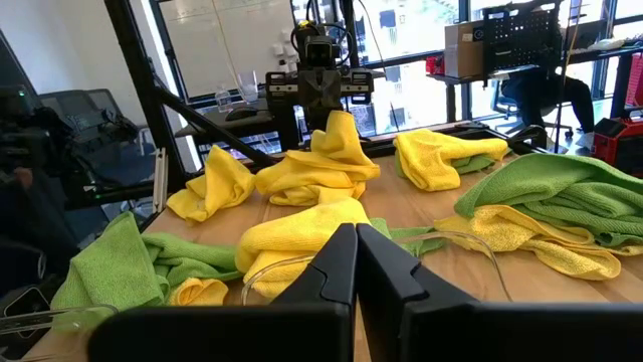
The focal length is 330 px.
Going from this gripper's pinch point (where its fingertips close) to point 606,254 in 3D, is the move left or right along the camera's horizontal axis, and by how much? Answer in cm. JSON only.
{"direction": "right", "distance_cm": 27.3}

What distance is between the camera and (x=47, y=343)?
1.178 feet

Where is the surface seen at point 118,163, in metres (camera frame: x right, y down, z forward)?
(-1.453, -0.131, 2.261)

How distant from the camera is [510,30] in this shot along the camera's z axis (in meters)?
2.240

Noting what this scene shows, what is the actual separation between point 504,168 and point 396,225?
0.521 ft

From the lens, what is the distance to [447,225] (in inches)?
15.50

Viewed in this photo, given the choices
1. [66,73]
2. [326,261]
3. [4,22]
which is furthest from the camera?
[66,73]

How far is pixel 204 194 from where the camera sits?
63.1 centimetres

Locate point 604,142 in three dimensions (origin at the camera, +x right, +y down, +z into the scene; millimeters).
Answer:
(1900, -273, 2207)

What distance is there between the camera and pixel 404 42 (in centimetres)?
326.9

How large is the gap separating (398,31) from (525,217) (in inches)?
129.76

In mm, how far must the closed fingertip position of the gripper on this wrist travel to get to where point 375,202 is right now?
443

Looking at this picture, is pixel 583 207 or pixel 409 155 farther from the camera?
pixel 409 155

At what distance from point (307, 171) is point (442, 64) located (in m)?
2.678

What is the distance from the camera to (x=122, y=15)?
0.628 m

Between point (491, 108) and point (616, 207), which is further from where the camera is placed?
point (491, 108)

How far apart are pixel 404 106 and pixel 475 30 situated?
1.225 m

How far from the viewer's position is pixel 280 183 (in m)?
0.579

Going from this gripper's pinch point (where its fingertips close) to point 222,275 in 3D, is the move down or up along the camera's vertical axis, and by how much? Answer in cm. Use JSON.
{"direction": "down", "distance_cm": 9.2}

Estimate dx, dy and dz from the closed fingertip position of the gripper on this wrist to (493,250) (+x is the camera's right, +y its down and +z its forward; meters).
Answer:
(0.178, 0.059, 0.257)

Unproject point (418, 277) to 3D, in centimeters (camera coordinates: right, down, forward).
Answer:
(1.9, 2.0, 6.9)

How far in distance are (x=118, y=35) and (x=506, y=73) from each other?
2.444 metres

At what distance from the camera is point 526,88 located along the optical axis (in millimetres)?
2589

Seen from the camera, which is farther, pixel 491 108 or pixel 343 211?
pixel 491 108

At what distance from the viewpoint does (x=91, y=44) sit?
2.711m

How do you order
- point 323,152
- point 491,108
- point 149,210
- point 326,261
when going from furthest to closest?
point 491,108 → point 149,210 → point 323,152 → point 326,261

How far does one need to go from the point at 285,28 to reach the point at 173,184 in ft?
9.542
